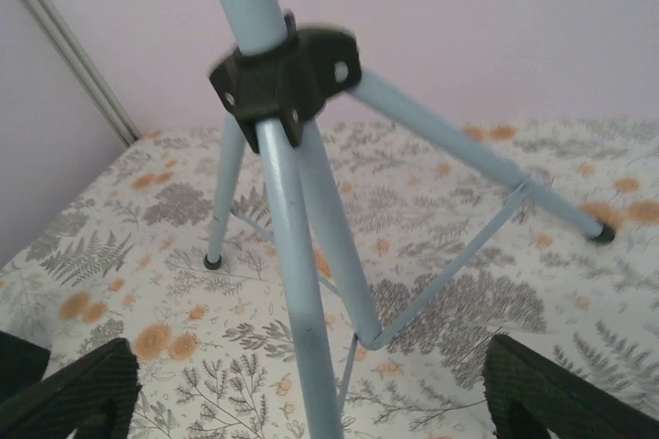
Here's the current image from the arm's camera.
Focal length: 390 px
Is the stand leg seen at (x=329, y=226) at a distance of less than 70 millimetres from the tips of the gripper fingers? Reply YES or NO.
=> NO.
